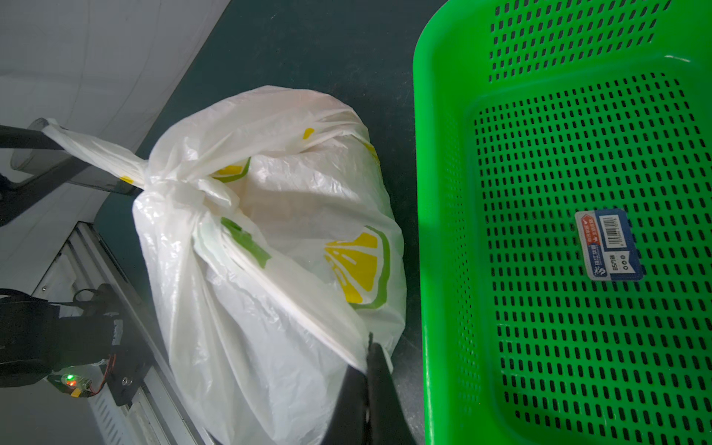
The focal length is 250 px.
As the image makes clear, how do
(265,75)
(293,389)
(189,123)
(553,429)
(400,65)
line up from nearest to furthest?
(293,389) < (189,123) < (553,429) < (400,65) < (265,75)

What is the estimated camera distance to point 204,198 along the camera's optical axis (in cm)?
13.4

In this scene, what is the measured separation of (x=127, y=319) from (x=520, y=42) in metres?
0.615

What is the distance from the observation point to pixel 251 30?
20.07 inches

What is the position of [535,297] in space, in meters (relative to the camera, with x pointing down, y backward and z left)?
(0.063, -0.212, -0.146)

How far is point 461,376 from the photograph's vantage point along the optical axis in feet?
0.534

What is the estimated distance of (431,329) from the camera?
0.151m

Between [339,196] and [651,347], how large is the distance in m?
0.249

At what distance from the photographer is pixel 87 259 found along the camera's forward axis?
1.607ft

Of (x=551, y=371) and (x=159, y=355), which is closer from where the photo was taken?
(x=551, y=371)

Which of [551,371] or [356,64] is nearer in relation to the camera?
[551,371]

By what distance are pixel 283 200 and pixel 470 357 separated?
17.3cm

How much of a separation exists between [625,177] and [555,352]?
0.150 metres

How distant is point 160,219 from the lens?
13.3 cm

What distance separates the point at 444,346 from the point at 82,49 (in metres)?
0.745

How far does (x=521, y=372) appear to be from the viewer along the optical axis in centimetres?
20.4

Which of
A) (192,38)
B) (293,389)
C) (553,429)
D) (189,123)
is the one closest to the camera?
(293,389)

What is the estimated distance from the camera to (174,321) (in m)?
0.137

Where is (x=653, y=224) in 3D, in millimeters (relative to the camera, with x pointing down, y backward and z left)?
(6, -197, -230)

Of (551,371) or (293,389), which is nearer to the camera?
(293,389)

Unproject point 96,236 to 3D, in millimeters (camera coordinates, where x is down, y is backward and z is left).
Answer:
(37, -521, 559)

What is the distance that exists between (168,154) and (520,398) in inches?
11.76

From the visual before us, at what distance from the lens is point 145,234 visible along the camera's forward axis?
139mm
